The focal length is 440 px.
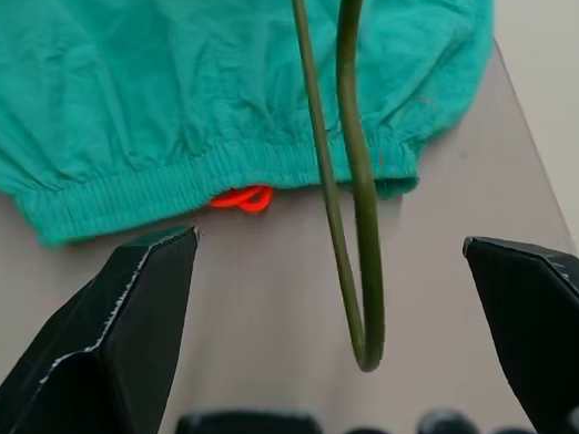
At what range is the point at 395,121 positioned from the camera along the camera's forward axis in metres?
0.268

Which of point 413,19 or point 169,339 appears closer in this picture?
point 169,339

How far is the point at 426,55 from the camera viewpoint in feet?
0.986

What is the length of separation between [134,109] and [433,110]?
0.188m

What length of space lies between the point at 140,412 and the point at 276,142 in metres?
0.190

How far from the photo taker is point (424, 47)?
0.994 feet

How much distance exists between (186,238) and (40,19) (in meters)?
0.198

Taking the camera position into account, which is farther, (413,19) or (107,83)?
(413,19)

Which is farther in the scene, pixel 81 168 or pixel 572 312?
pixel 81 168

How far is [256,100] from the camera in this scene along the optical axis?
0.243 metres

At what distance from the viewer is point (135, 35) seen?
0.241 m

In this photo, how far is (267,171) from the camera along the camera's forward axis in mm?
231

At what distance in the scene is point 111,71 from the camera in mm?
231

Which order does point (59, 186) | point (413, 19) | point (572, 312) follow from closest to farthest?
point (572, 312) → point (59, 186) → point (413, 19)

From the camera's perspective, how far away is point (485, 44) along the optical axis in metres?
0.336

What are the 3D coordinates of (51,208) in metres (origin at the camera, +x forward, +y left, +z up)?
(0.192, 0.102, 0.004)

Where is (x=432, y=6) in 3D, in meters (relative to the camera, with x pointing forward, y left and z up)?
(0.320, -0.106, 0.156)

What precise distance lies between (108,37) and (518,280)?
23.7 cm

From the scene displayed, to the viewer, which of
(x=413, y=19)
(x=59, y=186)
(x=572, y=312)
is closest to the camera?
(x=572, y=312)

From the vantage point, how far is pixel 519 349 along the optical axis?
77 mm

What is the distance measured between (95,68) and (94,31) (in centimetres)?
2.5

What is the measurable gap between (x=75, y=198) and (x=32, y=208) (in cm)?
1.8

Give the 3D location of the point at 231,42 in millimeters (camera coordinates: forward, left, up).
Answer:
(255, 33, 101)
